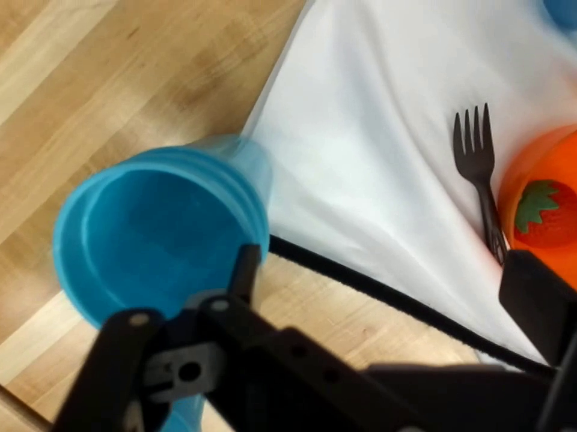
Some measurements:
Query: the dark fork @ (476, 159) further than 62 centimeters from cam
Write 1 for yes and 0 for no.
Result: 0
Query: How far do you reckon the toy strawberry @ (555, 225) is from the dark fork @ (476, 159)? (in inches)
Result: 2.5 inches.
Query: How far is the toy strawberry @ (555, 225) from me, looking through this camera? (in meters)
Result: 0.265 meters.
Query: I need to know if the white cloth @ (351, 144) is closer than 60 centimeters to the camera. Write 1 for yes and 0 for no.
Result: 1
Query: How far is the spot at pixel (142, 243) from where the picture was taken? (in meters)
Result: 0.212 meters.
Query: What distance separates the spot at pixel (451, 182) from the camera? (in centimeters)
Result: 29.8 centimeters.
